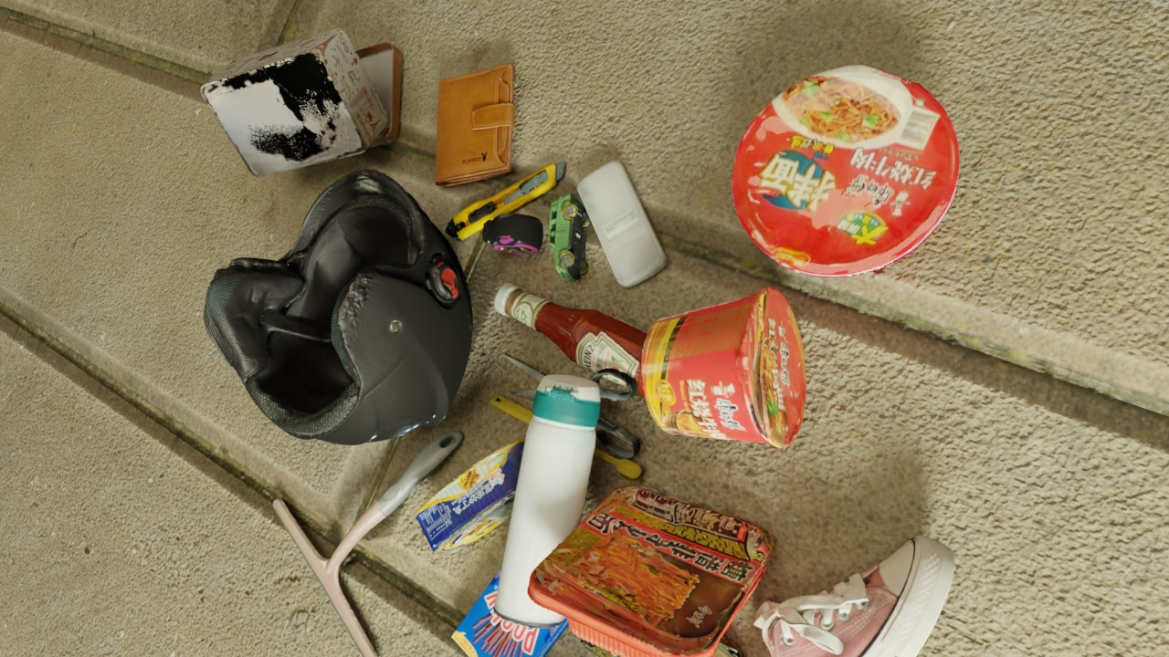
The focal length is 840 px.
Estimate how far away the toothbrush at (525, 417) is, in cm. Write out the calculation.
Edges: (491, 399), (641, 476)
Physical span parallel to the image plane ≈ 17.1 cm
Apparent span = √((641 - 491)² + (476 - 399)²) = 169 px
Depth = focal length · physical span / apparent span = 840 · 17.1 / 169 = 85.0 cm
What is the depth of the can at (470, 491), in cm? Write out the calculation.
Edges: (417, 522), (523, 442)
Physical span parallel to the image plane ≈ 13.4 cm
Apparent span = √((523 - 417)² + (522 - 442)²) = 133 px
Depth = focal length · physical span / apparent span = 840 · 13.4 / 133 = 84.6 cm
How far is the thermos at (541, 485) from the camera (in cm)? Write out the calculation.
Edges: (573, 375), (526, 625)
Physical span parallel to the image plane ≈ 23.6 cm
Apparent span = √((573 - 526)² + (625 - 375)²) = 254 px
Depth = focal length · physical span / apparent span = 840 · 23.6 / 254 = 78.0 cm
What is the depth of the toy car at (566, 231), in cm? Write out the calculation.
Edges: (568, 193), (567, 279)
Physical span parallel to the image plane ≈ 9.0 cm
Apparent span = √((568 - 567)² + (279 - 193)²) = 86 px
Depth = focal length · physical span / apparent span = 840 · 9.0 / 86 = 87.9 cm
